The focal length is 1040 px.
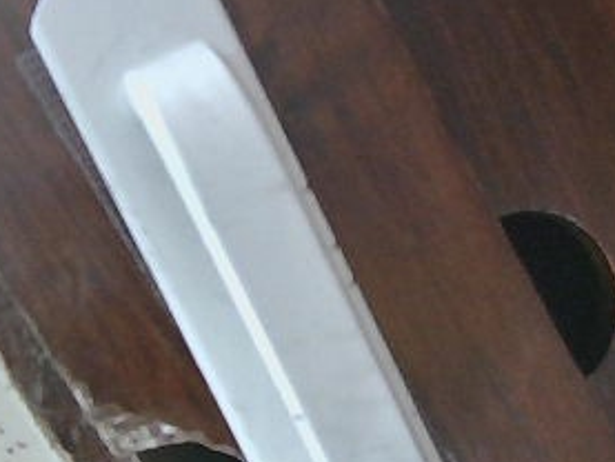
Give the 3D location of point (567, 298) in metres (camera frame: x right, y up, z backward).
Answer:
(0.053, -0.014, -0.211)

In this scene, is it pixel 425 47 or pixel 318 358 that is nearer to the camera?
pixel 318 358

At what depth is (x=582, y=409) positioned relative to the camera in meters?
0.212

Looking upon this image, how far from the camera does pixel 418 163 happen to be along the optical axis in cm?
20.2

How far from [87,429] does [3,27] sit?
0.245ft

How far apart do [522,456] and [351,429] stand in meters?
0.078

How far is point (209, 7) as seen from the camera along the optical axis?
0.532 feet

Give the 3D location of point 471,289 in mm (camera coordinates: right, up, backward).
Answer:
(33, -12, -205)

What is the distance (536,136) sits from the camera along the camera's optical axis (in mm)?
207

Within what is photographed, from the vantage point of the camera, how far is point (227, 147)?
0.146 m

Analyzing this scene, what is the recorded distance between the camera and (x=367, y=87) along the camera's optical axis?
0.656 ft

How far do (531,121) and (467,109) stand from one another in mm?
14

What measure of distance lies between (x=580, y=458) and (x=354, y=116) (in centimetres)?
8.5

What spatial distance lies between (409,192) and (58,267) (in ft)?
0.222

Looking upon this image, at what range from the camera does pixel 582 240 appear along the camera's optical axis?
0.210 m

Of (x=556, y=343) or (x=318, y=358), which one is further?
(x=556, y=343)

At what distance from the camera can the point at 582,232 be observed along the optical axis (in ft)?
0.690

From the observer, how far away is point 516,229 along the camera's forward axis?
0.685 feet

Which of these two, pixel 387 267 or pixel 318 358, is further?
pixel 387 267

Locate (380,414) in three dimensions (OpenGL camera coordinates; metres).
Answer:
(0.010, -0.025, -0.144)

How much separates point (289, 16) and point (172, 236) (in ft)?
0.191
